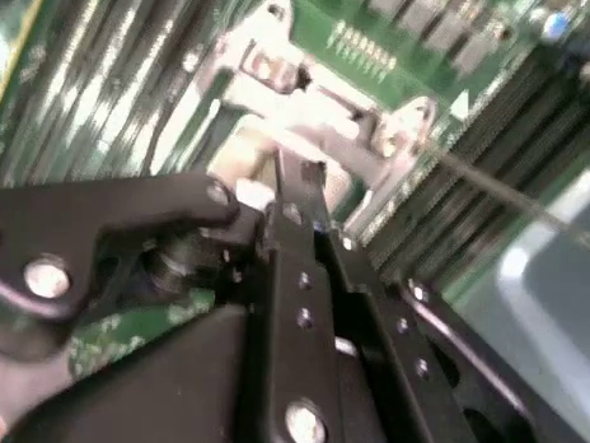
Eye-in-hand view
Find the real distance, not the image one, between pixel (581, 415) and pixel (467, 273).
Options: 155 mm | 62 mm | 246 mm | 98 mm

62 mm

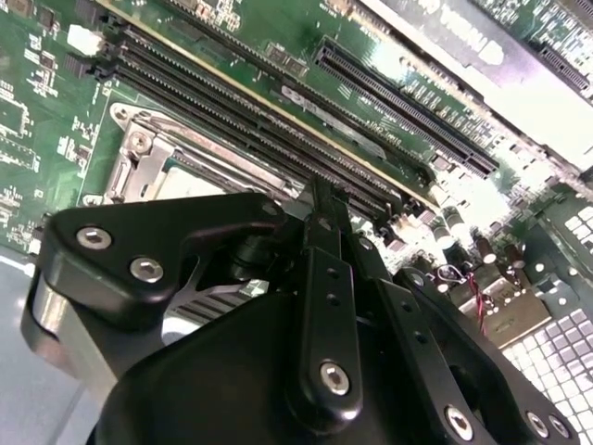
Find the real distance, not the image one, between pixel (426, 88) and pixel (182, 221).
Options: 110 mm | 61 mm

110 mm

